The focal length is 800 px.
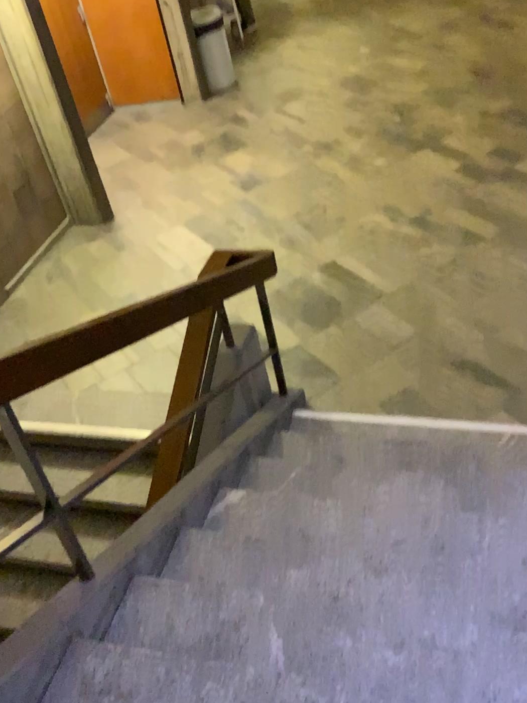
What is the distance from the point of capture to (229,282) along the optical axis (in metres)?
3.19

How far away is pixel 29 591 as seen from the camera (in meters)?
4.28

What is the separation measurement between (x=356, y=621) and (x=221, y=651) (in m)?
0.39

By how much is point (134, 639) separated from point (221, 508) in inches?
32.8

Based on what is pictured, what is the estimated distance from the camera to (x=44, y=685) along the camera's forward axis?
83.8 inches

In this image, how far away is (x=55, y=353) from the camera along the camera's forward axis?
2.27 meters

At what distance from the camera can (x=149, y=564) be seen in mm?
2696

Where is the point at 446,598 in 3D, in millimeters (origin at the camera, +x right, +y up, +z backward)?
(542, -730, -2352)

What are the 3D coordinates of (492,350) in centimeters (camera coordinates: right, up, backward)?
(126, 1, -437)

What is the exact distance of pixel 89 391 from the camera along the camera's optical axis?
490 centimetres

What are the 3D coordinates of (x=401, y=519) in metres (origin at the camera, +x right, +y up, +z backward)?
(0.49, -0.60, -2.85)

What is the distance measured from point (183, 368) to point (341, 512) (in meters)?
0.88

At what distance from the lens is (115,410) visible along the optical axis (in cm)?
468

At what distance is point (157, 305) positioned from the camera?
2753 mm

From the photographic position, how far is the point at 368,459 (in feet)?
11.2

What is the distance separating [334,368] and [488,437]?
1.13 meters
